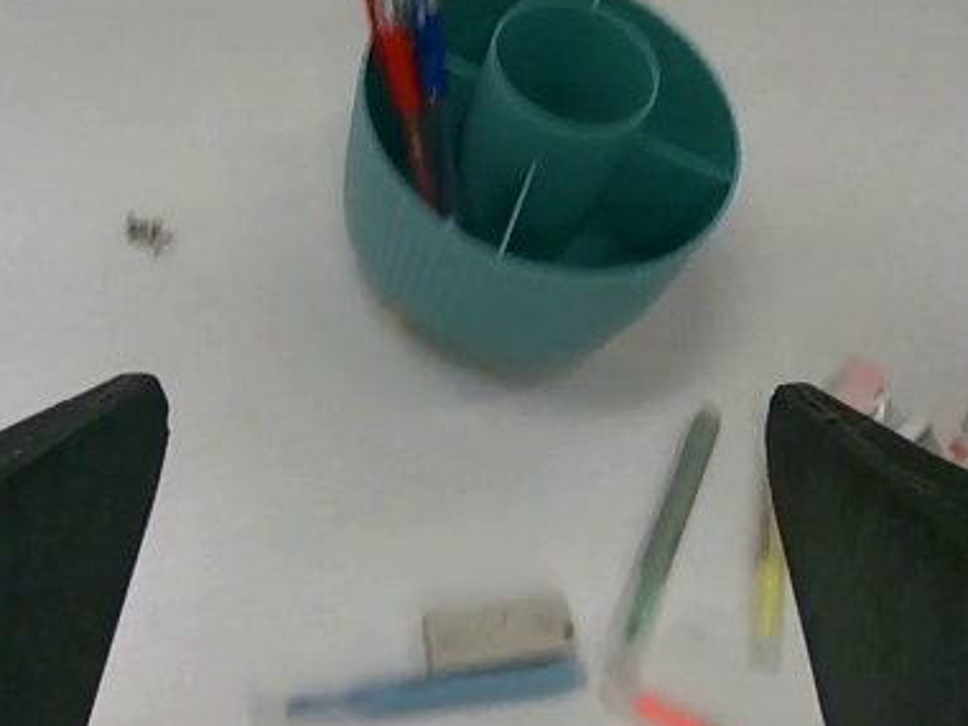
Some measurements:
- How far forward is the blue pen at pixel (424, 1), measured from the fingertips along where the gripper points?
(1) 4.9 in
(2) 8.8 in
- 2
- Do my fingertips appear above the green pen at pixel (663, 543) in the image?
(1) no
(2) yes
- 2
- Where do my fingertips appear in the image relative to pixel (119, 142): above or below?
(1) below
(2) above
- 1
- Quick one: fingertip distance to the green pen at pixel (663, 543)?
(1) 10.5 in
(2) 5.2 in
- 1
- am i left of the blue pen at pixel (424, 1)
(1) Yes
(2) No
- 2
